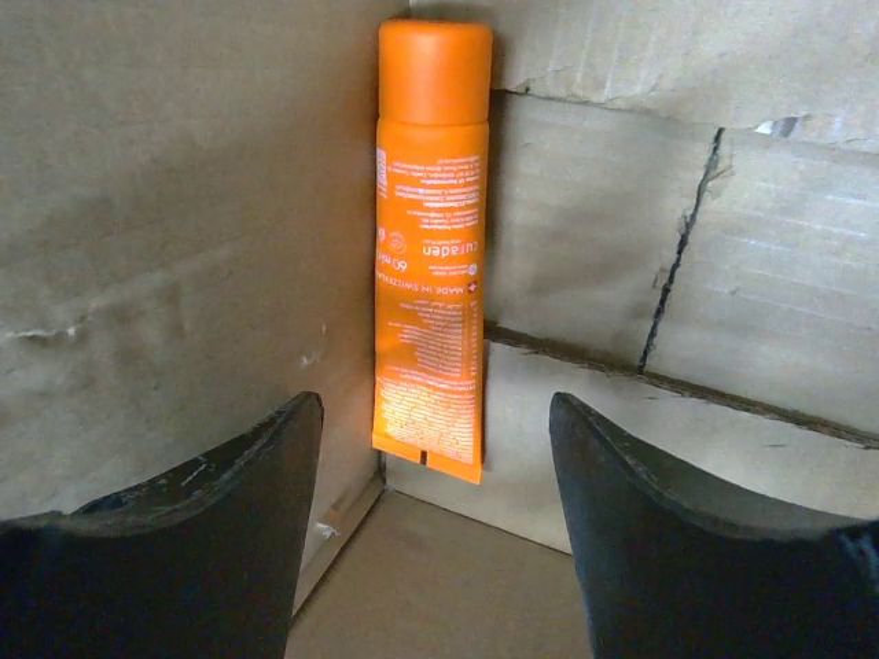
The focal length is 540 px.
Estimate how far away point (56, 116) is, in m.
0.076
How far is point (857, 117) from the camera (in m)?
0.128
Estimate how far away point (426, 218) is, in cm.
15.5
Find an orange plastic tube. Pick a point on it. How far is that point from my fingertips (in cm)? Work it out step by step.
Where the fingertips would meet: pixel (438, 405), depth ≈ 14.9 cm
Orange plastic tube: pixel (434, 65), depth ≈ 13.6 cm
Ahead = object depth − fingertip depth = 13.6 − 14.9 = -1.3 cm
Right of the fingertips ≈ -0.1 cm
Down from the fingertips ≈ -8.8 cm
Total distance = √(ahead² + right² + down²) = √((-1.3)² + (-0.1)² + (-8.8)²) = 8.9 cm
